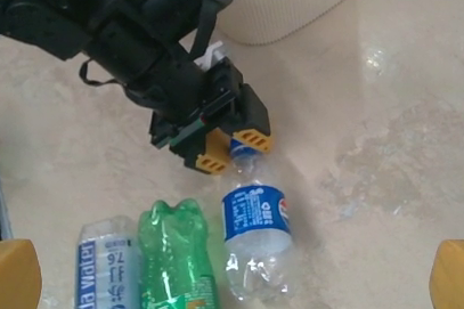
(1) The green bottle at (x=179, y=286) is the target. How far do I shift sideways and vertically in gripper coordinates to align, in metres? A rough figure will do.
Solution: 0.04 metres to the left, then 0.22 metres down.
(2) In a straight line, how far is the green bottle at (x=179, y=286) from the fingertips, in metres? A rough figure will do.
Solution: 0.29 metres.
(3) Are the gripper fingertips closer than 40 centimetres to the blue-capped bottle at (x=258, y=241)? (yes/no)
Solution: Yes.
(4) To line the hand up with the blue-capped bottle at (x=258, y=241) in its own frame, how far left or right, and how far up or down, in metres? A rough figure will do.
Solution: 0.02 metres to the right, then 0.19 metres down.
